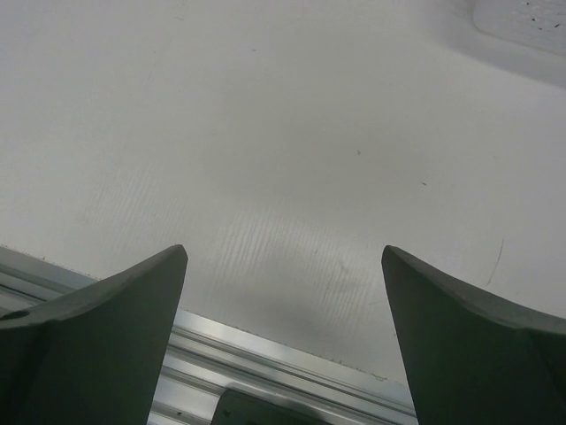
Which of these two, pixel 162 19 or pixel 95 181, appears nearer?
pixel 95 181

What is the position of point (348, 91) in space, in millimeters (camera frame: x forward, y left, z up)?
(340, -63, 124)

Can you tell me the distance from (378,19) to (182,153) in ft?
0.798

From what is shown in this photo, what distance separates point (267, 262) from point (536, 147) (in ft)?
0.939

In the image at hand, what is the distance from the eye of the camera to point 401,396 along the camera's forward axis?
0.301 meters

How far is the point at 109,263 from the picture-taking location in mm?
310

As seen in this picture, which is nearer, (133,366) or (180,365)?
(133,366)

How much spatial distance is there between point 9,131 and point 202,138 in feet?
0.606

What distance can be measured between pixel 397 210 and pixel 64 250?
30.9 cm

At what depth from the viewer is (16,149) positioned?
12.77 inches

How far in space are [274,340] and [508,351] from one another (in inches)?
10.15

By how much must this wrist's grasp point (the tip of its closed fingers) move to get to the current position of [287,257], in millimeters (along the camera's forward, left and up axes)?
(165, -5, -19)

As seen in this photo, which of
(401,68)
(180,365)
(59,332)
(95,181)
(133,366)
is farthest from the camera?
(401,68)

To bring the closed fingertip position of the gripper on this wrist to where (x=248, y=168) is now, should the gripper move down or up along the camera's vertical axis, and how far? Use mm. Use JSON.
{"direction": "up", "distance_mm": 63}

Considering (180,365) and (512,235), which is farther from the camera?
(512,235)

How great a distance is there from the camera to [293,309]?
1.009 feet

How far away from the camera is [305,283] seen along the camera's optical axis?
12.26 inches

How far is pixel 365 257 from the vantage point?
316mm

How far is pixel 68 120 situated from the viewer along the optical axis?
33.0 cm

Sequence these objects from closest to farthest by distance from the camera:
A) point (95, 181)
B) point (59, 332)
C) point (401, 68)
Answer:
1. point (59, 332)
2. point (95, 181)
3. point (401, 68)

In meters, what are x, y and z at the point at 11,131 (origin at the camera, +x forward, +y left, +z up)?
(0.327, 0.260, 0.082)

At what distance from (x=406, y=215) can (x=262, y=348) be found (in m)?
0.179

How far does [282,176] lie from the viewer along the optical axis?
326mm

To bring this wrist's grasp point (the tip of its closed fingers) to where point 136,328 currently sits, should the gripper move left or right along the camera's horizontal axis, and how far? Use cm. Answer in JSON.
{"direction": "left", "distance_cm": 4.2}

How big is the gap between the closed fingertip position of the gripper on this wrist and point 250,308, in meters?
0.172

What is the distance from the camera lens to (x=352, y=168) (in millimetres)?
328

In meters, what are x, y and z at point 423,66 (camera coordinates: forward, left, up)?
(0.347, -0.141, 0.152)
